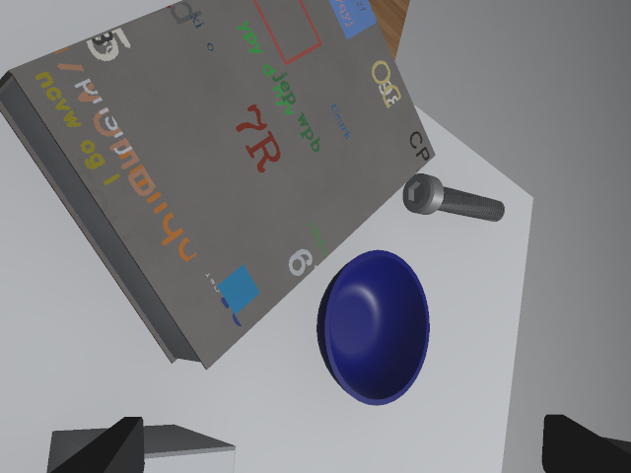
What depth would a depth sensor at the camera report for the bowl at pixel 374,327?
33cm.
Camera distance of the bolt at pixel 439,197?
35cm.
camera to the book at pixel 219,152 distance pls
24cm.
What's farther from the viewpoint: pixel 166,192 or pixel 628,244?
Pixel 628,244.
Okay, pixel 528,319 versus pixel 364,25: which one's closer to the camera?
Pixel 364,25.
